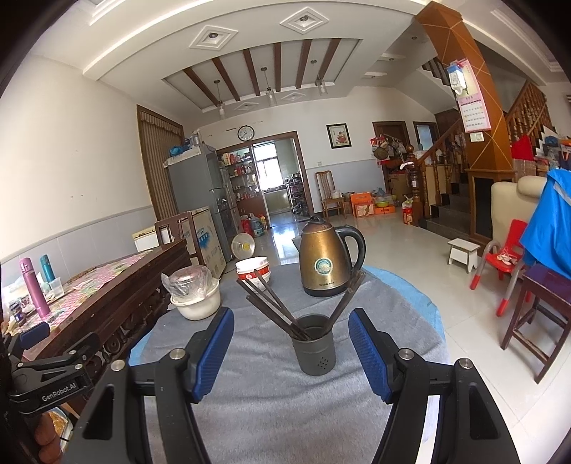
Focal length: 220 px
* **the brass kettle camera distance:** 0.62m.
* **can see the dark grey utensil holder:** Y.
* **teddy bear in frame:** N.
